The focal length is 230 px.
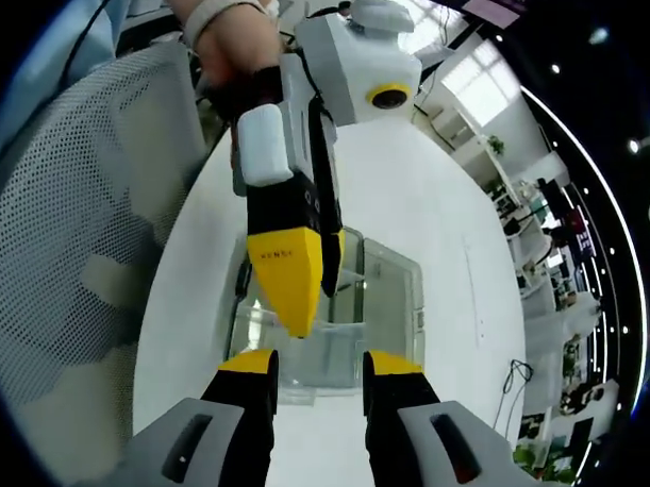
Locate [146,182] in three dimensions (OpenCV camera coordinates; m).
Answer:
(-0.181, -0.065, 0.169)

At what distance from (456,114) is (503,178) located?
5.626 feet

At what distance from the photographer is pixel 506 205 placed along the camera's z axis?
284.8cm

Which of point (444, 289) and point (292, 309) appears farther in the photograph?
point (444, 289)

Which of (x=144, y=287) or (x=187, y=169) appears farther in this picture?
(x=187, y=169)

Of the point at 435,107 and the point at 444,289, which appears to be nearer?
the point at 444,289

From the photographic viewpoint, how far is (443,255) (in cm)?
41.5

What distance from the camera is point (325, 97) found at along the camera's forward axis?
11.0 centimetres

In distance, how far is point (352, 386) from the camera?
0.169 metres

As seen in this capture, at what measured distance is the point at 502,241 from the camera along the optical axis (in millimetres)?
791

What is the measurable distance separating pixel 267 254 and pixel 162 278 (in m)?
0.150

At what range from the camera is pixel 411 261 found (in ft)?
0.972

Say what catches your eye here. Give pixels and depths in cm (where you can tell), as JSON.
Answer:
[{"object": "mesh chair", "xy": [75, 256]}, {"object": "divider", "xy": [321, 384], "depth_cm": 16.1}]

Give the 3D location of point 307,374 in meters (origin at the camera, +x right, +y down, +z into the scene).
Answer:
(-0.016, 0.130, 0.195)

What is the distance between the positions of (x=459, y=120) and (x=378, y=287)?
15.619ft

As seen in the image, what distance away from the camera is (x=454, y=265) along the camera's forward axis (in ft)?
1.412

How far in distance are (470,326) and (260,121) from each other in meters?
0.503

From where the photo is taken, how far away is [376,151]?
0.448m
